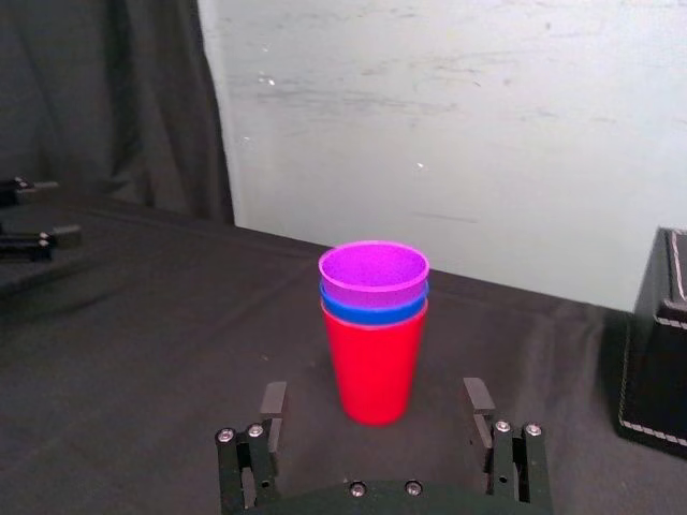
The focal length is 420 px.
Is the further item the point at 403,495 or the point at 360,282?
the point at 360,282

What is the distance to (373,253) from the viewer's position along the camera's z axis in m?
0.272

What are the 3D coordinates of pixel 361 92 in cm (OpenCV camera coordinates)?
(2.4, -30.1, 74.0)

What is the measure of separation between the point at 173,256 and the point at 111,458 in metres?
0.304

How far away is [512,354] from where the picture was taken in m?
0.331

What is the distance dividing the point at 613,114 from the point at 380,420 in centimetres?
54.3

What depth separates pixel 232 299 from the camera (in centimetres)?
42.2

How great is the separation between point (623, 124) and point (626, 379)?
43.5 centimetres

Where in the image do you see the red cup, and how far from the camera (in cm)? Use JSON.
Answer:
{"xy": [375, 359], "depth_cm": 23.8}

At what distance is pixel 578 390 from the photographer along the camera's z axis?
294 millimetres

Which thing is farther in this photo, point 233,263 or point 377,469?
point 233,263

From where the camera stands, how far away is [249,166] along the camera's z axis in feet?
3.070

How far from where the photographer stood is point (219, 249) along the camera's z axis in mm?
536

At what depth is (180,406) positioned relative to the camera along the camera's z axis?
0.954ft

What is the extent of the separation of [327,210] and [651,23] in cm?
57.8

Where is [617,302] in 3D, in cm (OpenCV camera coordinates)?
(41.9, 5.9, 65.1)

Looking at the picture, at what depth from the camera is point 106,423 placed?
0.913 feet

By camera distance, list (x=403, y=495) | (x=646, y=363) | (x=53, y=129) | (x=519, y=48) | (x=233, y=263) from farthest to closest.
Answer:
(x=53, y=129), (x=519, y=48), (x=233, y=263), (x=646, y=363), (x=403, y=495)
